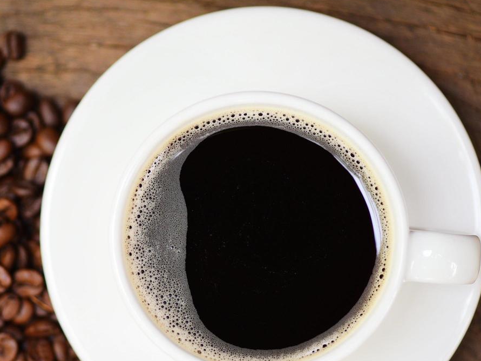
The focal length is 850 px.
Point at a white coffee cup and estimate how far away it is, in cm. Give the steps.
Position in the image: (403, 243)
Endpoints: (114, 212), (479, 265)
Span in pixels = sqrt((479 - 114)^2 + (265 - 212)^2) = 369 px
Physical span: about 11.1 cm
Depth = focal length * physical span / span in pixels = 850 * 11.1 / 369 = 25.6 cm
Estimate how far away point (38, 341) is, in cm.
33.9
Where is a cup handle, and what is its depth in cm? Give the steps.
Position in the image: (442, 258)
Endpoints: (406, 256), (479, 260)
Span in pixels = sqrt((479 - 406)^2 + (260 - 256)^2) = 73 px
Physical span: about 2.1 cm
Depth = focal length * physical span / span in pixels = 850 * 2.1 / 73 = 24.5 cm
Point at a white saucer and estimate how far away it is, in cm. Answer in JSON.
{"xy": [310, 77], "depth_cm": 28.6}
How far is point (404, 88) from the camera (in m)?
0.29
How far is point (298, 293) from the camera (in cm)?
28.0
